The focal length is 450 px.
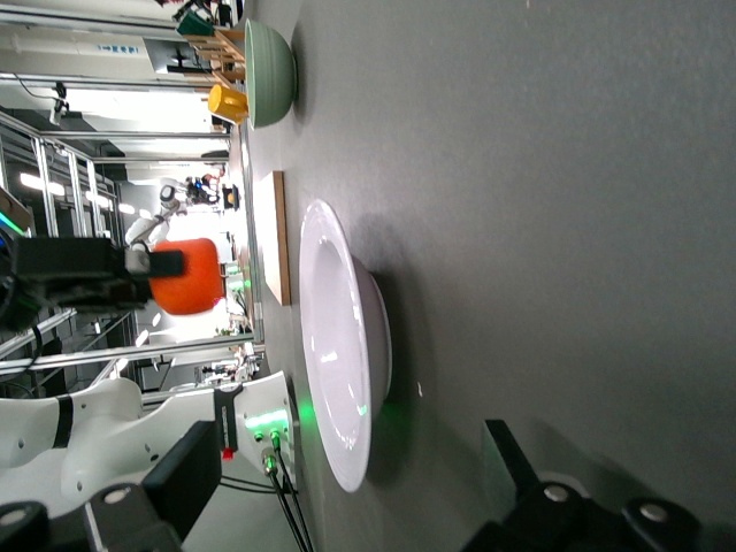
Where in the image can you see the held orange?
(190, 277)

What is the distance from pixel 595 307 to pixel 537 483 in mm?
54

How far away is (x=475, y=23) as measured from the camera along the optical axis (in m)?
0.179

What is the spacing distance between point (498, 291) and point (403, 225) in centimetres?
10.3

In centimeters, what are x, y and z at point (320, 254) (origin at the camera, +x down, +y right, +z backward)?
(-1.9, -4.3, -37.4)

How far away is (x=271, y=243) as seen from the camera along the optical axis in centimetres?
85.8

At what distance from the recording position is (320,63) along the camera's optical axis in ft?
1.444

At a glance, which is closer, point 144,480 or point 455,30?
point 144,480

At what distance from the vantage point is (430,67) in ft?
0.719

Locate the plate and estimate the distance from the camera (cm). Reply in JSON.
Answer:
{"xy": [339, 345], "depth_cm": 38.8}

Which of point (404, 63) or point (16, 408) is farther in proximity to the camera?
point (16, 408)

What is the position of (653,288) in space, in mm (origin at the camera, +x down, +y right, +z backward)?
(3, 72, -113)

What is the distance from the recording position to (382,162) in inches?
11.54

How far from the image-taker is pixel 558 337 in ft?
0.485

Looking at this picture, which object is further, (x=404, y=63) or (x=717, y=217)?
(x=404, y=63)

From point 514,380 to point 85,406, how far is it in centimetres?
77.8

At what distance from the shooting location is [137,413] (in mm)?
768

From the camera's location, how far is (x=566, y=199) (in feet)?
0.458

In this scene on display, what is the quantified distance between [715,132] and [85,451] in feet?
2.742
